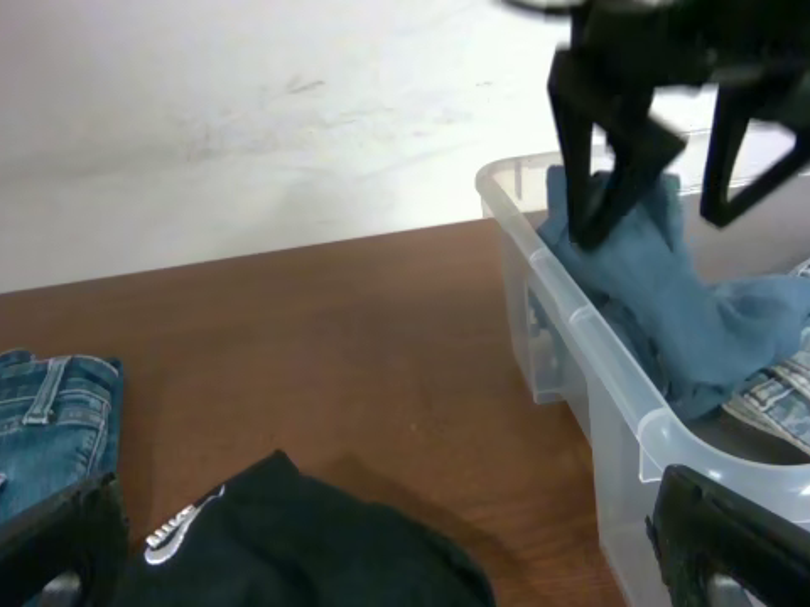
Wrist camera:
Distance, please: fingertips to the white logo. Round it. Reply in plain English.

The fingertips are 18 cm from the white logo.

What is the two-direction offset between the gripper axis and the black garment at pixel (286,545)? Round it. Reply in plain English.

Slide 5 cm to the left and 13 cm down.

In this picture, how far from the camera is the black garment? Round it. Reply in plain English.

Approximately 24 cm.

